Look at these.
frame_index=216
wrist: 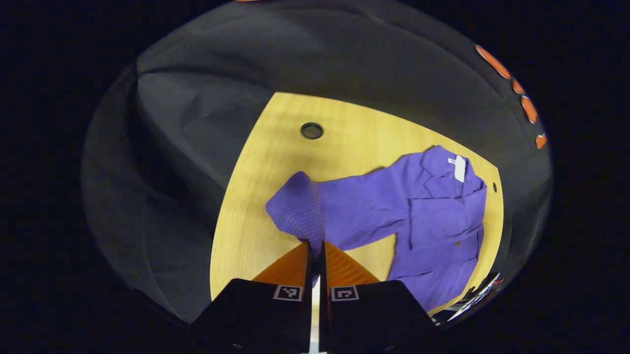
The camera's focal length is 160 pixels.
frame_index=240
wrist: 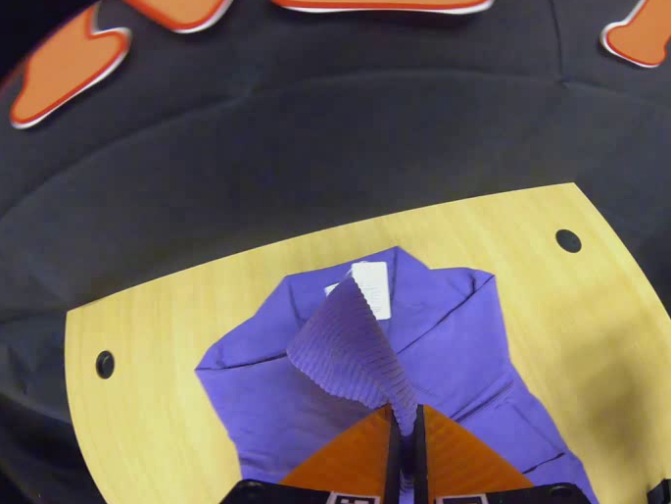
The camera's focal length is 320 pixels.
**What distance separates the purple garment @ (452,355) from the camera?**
37.0 centimeters

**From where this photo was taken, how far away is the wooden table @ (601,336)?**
34.5 centimeters

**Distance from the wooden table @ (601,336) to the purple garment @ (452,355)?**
26.5 centimeters

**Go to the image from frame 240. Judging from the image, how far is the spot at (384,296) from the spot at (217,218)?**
27.1 centimeters

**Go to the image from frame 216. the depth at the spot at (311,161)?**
32.5 centimeters

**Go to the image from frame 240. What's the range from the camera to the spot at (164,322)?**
47.8 centimeters

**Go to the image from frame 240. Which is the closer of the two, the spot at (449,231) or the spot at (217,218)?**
The spot at (217,218)

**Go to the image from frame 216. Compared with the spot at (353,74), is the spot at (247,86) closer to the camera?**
No

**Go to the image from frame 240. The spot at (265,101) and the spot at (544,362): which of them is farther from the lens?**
The spot at (544,362)

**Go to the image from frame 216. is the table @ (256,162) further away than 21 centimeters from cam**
Yes

